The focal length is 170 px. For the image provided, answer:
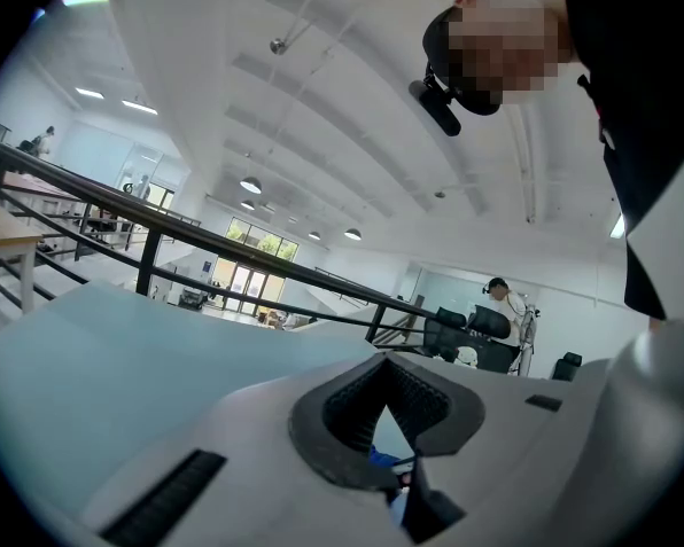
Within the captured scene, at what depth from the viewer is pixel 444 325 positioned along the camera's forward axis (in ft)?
5.219

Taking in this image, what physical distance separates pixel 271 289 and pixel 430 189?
22.013 feet

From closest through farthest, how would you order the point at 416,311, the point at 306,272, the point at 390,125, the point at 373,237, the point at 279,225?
1. the point at 306,272
2. the point at 416,311
3. the point at 390,125
4. the point at 373,237
5. the point at 279,225

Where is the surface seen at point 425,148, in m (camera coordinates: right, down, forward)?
(1.552, -2.333, 2.547)

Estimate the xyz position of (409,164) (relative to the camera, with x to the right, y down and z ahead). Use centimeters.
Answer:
(147.2, -239.3, 320.2)

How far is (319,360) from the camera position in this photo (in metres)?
0.552

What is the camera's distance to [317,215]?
680.0 cm

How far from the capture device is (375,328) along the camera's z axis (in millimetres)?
1250

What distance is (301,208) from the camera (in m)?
6.641

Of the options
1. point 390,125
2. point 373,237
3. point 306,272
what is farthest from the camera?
point 373,237

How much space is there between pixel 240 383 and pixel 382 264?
5442mm

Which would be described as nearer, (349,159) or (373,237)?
(349,159)

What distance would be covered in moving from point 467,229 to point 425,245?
4.013 feet

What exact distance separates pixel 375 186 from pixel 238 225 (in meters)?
5.293

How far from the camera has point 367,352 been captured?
773mm

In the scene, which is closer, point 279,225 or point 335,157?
point 335,157

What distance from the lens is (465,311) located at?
13.365 feet

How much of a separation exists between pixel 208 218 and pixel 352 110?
6120 mm

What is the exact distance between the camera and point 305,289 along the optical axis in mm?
7228

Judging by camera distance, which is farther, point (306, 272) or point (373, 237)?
point (373, 237)

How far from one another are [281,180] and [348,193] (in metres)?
2.309

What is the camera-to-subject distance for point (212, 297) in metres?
6.438

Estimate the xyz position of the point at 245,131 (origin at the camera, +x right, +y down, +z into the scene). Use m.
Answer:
(-2.480, -3.568, 3.192)
